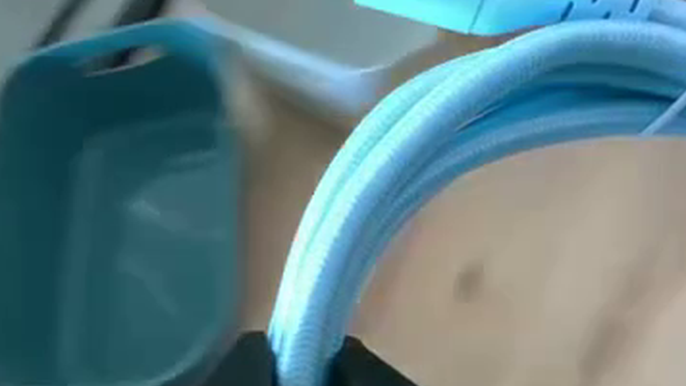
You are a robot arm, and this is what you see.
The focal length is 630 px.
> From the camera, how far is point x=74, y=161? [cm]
39.9 cm
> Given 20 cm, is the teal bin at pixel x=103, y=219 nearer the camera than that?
No
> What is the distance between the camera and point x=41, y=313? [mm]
346 mm
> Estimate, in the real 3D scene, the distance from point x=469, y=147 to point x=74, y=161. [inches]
14.0 in
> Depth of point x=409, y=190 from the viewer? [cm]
10.1 cm
